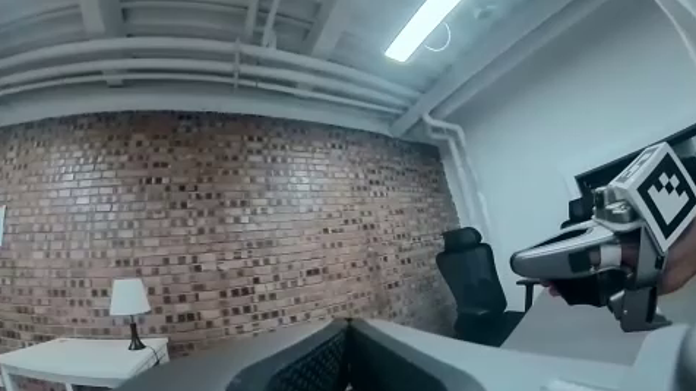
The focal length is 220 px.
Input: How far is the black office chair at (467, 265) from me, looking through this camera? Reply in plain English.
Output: It's about 153.9 cm away.
